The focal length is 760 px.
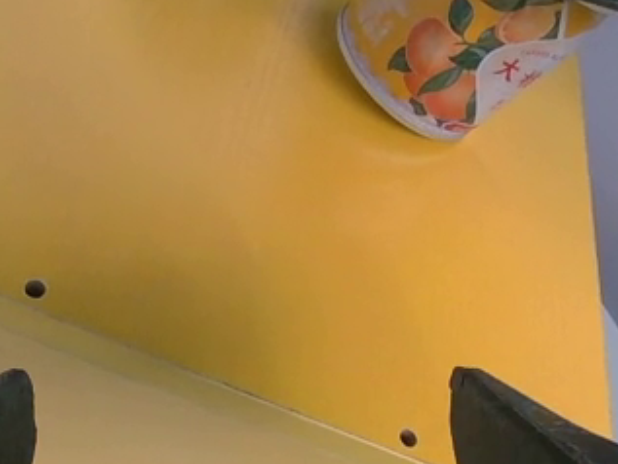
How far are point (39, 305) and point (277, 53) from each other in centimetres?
13.5

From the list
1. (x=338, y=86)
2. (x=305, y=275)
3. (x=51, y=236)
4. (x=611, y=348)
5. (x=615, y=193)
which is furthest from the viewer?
(x=615, y=193)

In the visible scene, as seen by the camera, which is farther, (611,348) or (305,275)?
(611,348)

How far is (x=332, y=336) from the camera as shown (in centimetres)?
20.7

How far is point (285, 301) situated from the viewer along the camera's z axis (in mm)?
207

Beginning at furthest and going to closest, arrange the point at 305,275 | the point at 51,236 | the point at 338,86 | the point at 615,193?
the point at 615,193
the point at 338,86
the point at 305,275
the point at 51,236

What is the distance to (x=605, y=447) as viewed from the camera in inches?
4.03

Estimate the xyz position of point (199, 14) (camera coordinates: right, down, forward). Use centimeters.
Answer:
(-3.8, -7.4, 26.6)

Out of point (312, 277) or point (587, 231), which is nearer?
point (312, 277)

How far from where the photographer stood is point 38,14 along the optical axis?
0.761 feet

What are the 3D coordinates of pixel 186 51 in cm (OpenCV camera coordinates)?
(-4.0, -5.8, 25.1)

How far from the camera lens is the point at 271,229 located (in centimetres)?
22.0

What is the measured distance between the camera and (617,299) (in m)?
0.892

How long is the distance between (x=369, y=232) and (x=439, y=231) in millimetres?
28

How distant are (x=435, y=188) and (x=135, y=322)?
12.3 centimetres

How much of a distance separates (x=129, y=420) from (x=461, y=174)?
144 mm

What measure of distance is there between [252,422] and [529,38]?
13.9 cm

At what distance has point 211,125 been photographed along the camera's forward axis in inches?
9.26

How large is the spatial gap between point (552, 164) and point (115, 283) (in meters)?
0.187

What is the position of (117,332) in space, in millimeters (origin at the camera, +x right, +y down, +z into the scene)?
(-46, 24, 179)

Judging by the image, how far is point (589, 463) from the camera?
0.095m

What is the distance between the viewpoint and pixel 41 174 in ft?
0.647

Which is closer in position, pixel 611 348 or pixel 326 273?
pixel 326 273
